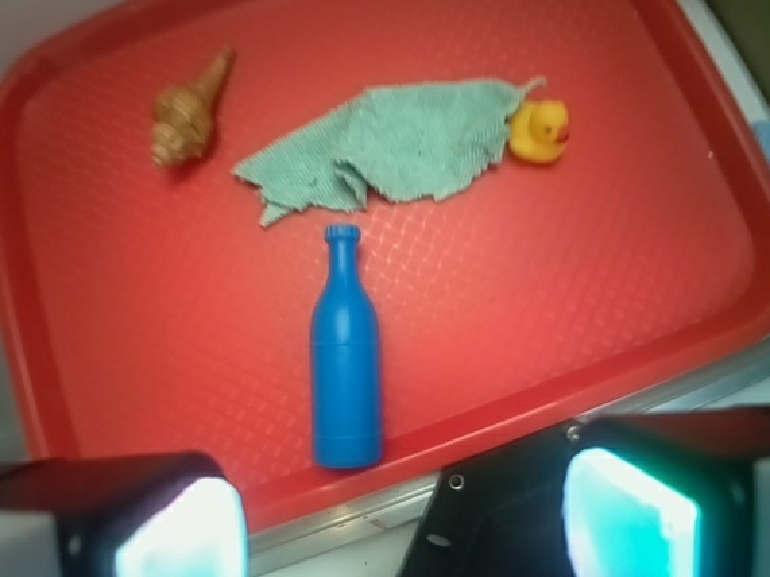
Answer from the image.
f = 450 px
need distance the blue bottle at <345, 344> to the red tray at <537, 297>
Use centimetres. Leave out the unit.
10.1
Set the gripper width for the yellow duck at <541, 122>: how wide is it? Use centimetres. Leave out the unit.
2.8
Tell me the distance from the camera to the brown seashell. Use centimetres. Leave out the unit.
21.3
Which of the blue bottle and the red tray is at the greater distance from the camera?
red tray
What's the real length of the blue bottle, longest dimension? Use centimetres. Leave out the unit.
10.8
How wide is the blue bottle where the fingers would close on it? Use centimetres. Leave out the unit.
2.9
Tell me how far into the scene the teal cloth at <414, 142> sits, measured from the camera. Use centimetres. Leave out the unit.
22.9
